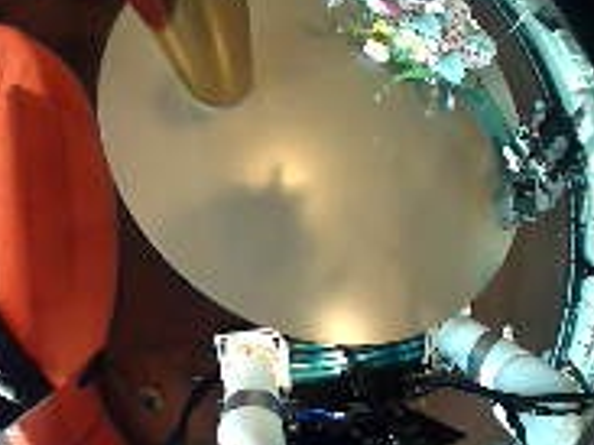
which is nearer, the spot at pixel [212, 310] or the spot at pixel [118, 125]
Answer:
That would be the spot at pixel [118, 125].
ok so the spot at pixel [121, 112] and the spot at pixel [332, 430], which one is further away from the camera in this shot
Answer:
It's the spot at pixel [332, 430].
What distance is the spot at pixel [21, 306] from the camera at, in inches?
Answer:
14.0 inches from the camera.
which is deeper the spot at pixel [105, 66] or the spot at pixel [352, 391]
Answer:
The farther one is the spot at pixel [352, 391].
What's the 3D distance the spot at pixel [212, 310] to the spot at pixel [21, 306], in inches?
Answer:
Just about 31.3 inches.
